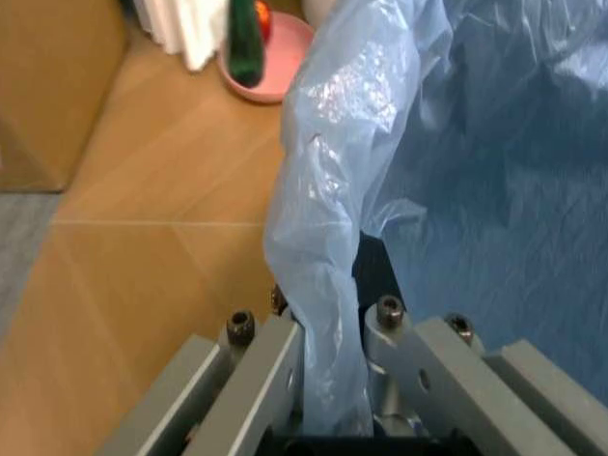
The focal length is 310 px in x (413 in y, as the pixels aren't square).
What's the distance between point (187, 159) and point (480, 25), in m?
0.492 m.
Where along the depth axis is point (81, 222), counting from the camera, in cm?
49.1 cm.
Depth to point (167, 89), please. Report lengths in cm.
62.6 cm.
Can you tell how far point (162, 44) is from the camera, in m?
0.665 m.
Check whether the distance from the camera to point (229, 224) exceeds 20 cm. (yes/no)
Yes.
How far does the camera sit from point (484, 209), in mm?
205 mm.
